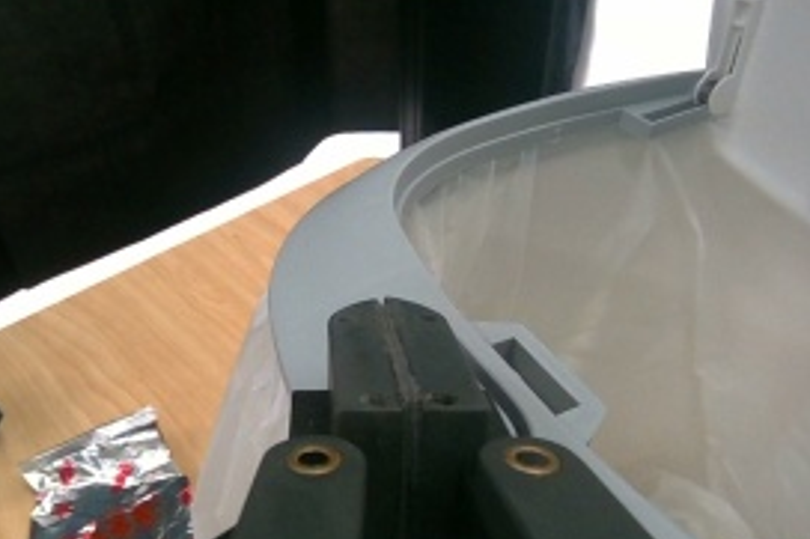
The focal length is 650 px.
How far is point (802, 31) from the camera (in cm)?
17.4
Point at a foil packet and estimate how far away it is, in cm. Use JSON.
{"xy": [111, 486], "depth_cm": 39.3}
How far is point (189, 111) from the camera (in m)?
1.377
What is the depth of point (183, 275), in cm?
57.5
